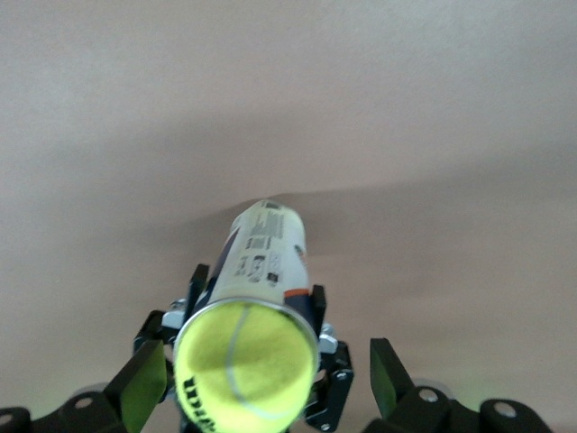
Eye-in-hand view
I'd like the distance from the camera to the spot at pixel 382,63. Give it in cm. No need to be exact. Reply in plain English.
From where the picture was taken, the spot at pixel 382,63 is about 31 centimeters away.
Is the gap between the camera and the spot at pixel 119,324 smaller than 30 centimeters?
no
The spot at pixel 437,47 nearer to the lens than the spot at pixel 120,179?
yes
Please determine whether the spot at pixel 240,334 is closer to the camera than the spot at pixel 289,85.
yes
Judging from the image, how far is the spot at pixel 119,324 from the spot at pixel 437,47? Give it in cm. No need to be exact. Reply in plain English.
The real-world distance between the spot at pixel 119,324 and the spot at pixel 437,47 is approximately 46 centimeters.
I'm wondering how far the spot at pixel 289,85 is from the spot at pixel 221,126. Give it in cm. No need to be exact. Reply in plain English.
In the real scene, the spot at pixel 221,126 and the spot at pixel 289,85 are separated by 8 centimeters, point to point.
